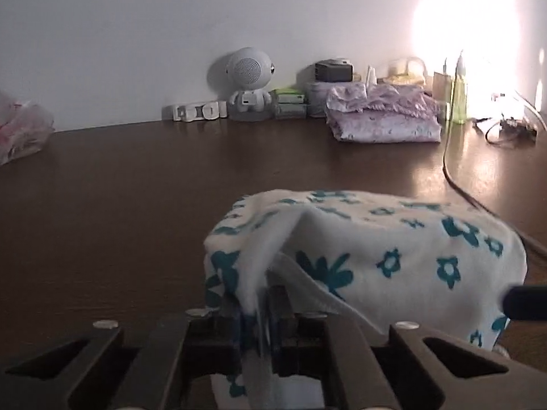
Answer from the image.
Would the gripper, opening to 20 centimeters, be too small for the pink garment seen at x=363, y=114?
no

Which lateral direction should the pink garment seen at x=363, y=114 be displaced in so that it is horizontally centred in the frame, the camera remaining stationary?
left

